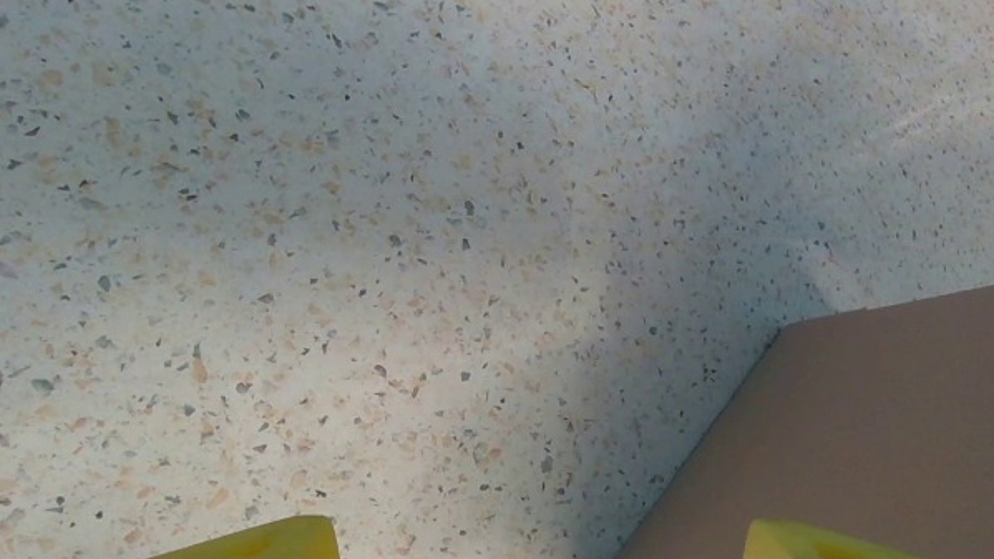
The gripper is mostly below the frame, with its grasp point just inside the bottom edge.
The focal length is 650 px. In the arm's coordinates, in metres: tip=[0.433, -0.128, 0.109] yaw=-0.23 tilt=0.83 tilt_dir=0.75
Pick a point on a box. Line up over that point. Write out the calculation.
Box: at (898, 427)
Where the gripper would land: (359, 496)
Gap right in the picture ≈ 0.113 m
Gap up in the picture ≈ 0.018 m
Picture right, in the arm's axes = (cos(yaw), sin(yaw)) = (cos(-0.23), sin(-0.23)) = (0.974, -0.228)
Picture up, in the arm's axes = (-sin(yaw), cos(yaw)) = (0.228, 0.974)
Move = gap right × picture right + gap up × picture up = 0.113 × (0.974, -0.228) + 0.018 × (0.228, 0.974) = (0.114, -0.008) m
Target = tip + move = (0.433, -0.128) + (0.114, -0.008) = (0.547, -0.136) m
Distance to move = √(0.114² + (-0.008)²) = 0.114 m
Lined up to begin with (within 0.02 m)? 0.114 ≥ 0.02, so no
